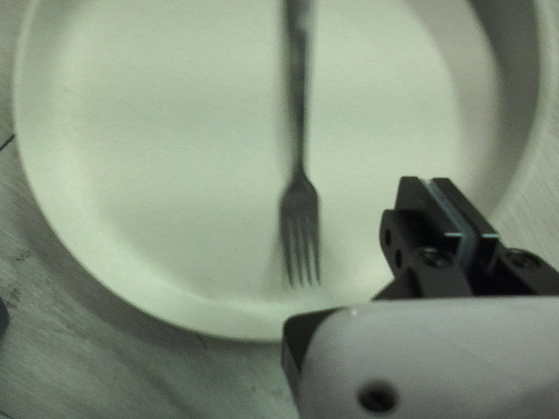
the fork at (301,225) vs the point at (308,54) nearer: the point at (308,54)
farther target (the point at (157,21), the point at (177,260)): the point at (177,260)
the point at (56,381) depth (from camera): 11 inches
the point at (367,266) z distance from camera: 10 inches
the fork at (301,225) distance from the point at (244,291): 2 inches
